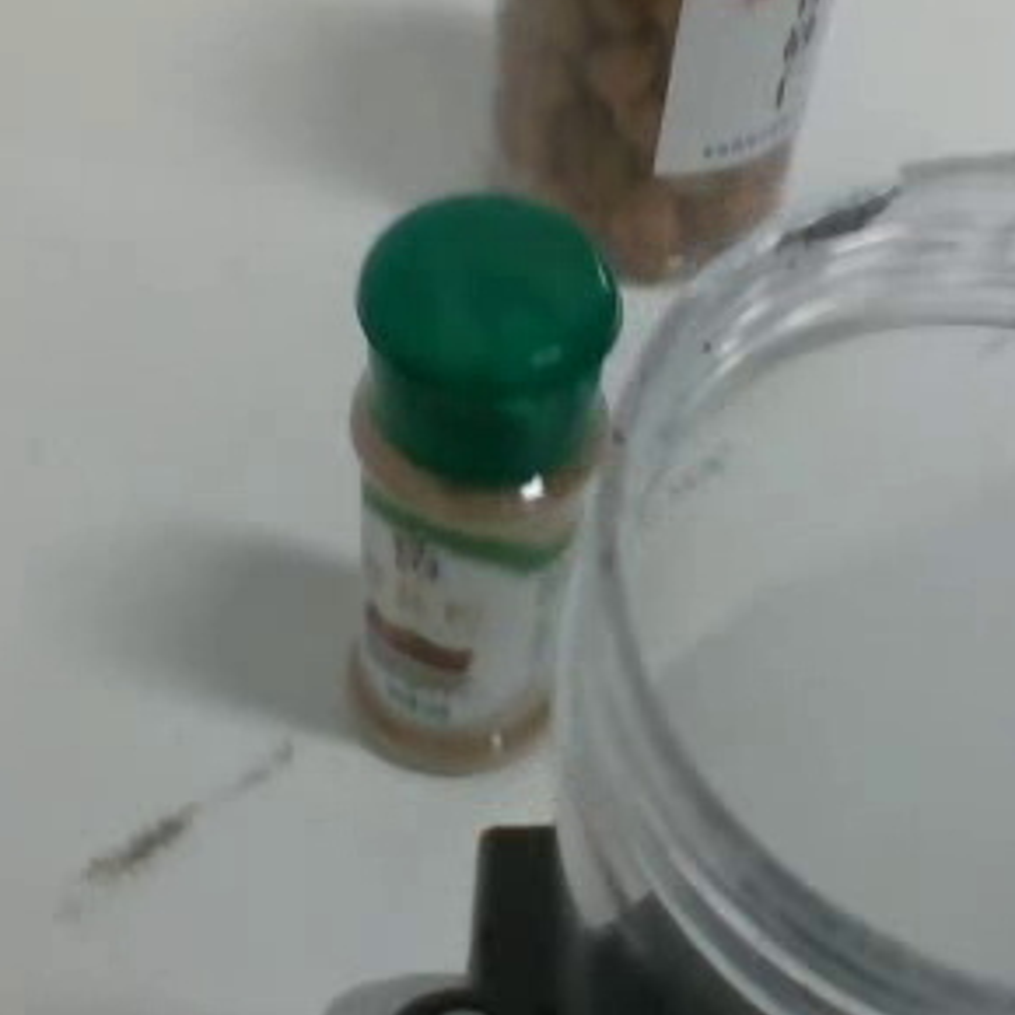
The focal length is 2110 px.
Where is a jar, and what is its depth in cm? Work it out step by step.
Pixel: (663, 5)
Opposite edges: (502, 54), (810, 67)
Size in pixels = √((810 − 502)² + (67 − 54)²) = 308 px
Real size ≈ 5.8 cm
Depth = focal length × real size ÷ size in pixels = 2110 × 5.8 ÷ 308 = 39.7 cm
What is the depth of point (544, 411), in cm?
28.2
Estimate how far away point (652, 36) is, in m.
0.375
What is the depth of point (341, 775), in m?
0.354
